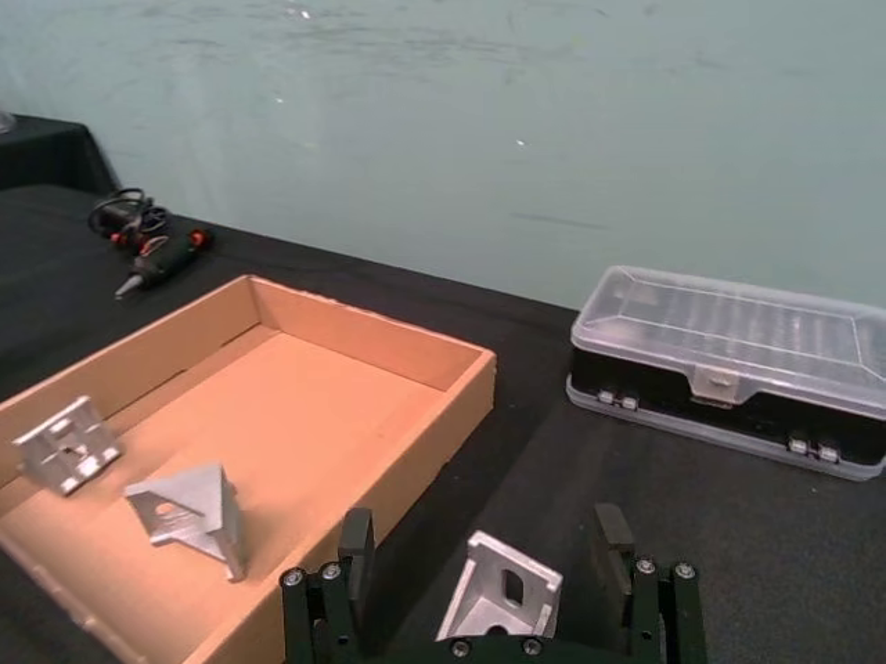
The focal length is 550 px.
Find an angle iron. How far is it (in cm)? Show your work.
Position in the image: (501, 598)
Edge pixels: (457, 585), (556, 618)
Span in the image = √((556 - 457)² + (618 - 585)²) = 104 px
Actual span ≈ 3.6 cm
Depth = focal length × actual span / span in the image = 550 × 3.6 / 104 = 19.0 cm
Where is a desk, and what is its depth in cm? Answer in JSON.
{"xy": [554, 400], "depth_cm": 32.5}
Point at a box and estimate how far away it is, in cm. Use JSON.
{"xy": [416, 353], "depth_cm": 33.5}
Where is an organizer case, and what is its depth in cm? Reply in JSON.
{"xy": [734, 353], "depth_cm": 27.5}
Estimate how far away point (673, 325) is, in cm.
29.9
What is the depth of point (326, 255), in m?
0.509
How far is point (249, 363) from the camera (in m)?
0.368
